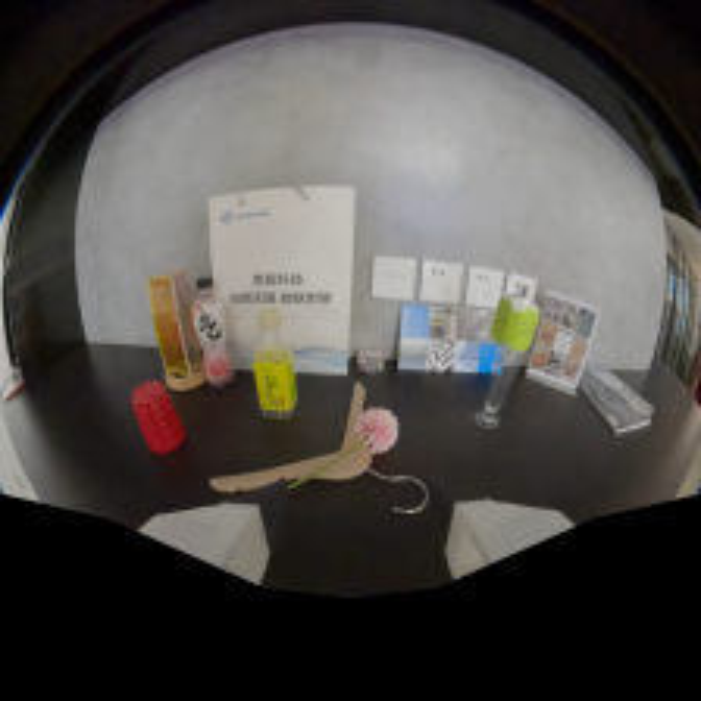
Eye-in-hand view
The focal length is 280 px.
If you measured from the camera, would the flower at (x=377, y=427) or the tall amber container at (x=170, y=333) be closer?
flower

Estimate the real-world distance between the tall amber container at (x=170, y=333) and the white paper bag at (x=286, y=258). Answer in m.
0.262

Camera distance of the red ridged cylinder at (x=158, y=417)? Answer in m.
0.300

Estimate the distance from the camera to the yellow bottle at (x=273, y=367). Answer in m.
0.368

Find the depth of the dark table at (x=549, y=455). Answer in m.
0.330

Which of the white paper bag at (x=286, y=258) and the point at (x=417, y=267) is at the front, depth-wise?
white paper bag at (x=286, y=258)

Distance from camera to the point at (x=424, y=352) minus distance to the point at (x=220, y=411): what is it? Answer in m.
0.145

